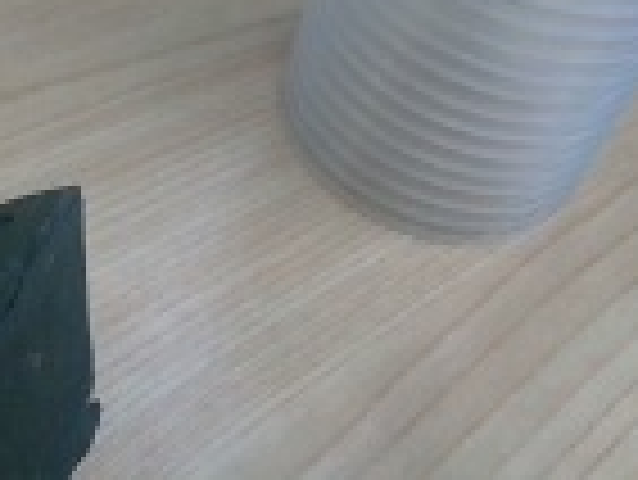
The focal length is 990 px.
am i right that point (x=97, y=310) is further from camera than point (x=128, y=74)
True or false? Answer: false
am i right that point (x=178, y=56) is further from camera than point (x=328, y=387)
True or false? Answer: true
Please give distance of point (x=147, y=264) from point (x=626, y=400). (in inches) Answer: As the crow flies, point (x=147, y=264) to point (x=626, y=400) is 3.7in.
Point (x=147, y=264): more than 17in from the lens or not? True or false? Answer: false
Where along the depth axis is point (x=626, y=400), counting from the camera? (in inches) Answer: The range from the camera to point (x=626, y=400) is 7.5in.
